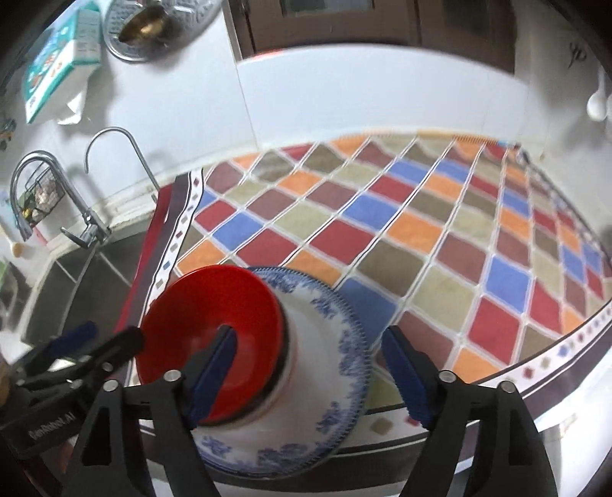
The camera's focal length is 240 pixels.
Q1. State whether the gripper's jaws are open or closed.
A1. Open

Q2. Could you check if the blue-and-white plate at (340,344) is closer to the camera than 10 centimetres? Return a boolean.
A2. false

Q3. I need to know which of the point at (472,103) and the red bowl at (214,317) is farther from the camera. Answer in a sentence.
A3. Between the point at (472,103) and the red bowl at (214,317), the greater distance from the camera belongs to the point at (472,103).

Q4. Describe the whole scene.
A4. A gripper reaches over a counter or table covered with a colourful diamond-patterned cloth, where a red bowl rests on a blue-and-white plate. To the left are a sink and curved taps, with a tissue pack and a round metal item on the white wall above. A brown-framed window or cabinet is at the back, and white utensils hang at the right.

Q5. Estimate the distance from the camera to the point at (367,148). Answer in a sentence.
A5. The camera is separated from the point at (367,148) by 42.2 centimetres.

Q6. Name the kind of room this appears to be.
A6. A kitchen

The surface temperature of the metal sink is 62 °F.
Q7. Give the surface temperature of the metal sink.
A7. 62 °F

